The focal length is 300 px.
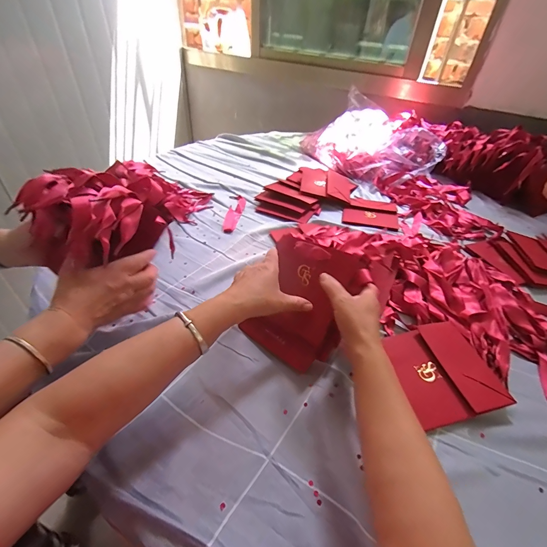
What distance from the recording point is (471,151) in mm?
962

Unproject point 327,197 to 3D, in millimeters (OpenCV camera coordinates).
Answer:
(146, -209, 827)

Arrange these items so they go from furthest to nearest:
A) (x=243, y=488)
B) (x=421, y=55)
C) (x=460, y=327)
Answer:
(x=421, y=55), (x=460, y=327), (x=243, y=488)

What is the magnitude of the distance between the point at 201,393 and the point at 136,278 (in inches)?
7.16

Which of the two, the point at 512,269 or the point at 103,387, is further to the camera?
the point at 512,269

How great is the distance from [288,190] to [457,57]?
1.55 meters

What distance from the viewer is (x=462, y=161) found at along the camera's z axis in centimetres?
97.9

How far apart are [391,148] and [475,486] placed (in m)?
1.00

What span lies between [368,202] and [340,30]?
0.99m

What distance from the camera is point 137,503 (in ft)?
1.01

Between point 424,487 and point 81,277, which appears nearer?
point 424,487

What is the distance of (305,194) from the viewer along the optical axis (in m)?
0.83

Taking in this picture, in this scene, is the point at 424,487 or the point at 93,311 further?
the point at 93,311

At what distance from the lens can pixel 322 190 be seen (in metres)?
0.85

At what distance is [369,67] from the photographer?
1.28 m

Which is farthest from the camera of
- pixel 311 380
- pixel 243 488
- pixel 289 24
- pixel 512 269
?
pixel 289 24

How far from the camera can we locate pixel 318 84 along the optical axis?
1471mm

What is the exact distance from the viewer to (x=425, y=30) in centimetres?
112.6

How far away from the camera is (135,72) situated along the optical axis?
5.267 ft

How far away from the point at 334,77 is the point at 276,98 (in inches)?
12.45

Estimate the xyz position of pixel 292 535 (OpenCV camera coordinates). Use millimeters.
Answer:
(19, 266, 306)

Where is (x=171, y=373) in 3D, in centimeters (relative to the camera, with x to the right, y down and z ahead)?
(-11.4, 11.1, 33.6)

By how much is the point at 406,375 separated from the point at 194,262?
0.44m
